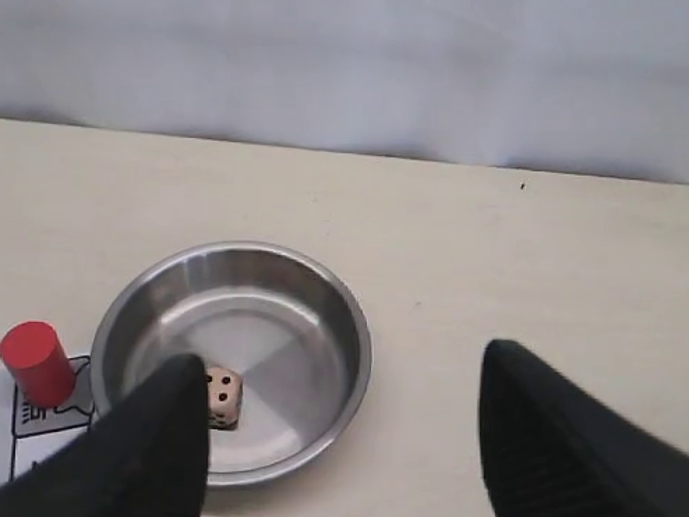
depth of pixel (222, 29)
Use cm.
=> Maybe 56.0 cm.
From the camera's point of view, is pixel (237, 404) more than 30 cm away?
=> Yep
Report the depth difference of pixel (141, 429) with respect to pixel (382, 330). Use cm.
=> Close to -43.4 cm.
